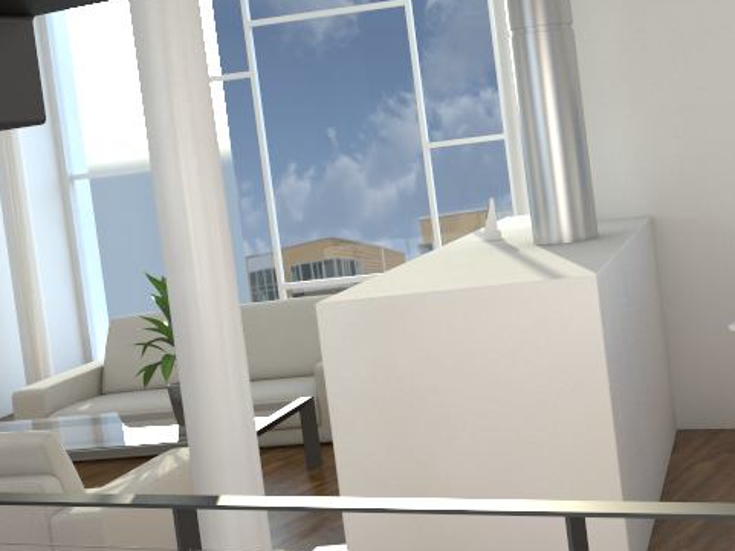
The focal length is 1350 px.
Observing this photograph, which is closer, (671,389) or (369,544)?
(369,544)

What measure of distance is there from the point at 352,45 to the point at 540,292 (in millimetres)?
4896

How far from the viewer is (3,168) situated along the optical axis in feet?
25.1

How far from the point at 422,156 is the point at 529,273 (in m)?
4.48

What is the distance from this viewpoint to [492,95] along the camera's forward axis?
7.89m

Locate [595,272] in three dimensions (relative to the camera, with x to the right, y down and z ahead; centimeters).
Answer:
(59, -1, 345)

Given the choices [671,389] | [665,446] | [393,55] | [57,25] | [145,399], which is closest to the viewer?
[665,446]

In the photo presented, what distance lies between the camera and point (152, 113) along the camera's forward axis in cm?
291

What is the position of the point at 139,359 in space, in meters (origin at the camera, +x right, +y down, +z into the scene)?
(-1.08, 0.40, 6.68)

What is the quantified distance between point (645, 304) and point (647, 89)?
3.24 ft

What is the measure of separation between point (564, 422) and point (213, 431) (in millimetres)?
972

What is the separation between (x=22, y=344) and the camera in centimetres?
775

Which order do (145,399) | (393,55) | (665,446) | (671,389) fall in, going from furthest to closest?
(393,55) > (145,399) > (671,389) > (665,446)

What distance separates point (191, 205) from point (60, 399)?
3.73 meters

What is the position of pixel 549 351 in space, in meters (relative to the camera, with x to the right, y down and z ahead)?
(0.46, 0.20, 3.45)

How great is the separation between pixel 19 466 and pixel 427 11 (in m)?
4.70

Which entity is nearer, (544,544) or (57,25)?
(544,544)

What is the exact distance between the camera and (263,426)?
16.4ft

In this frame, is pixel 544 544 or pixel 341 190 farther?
pixel 341 190

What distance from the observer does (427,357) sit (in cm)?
355

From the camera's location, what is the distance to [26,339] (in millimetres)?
7727

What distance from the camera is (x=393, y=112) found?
26.5 feet

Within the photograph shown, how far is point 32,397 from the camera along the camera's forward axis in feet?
20.7
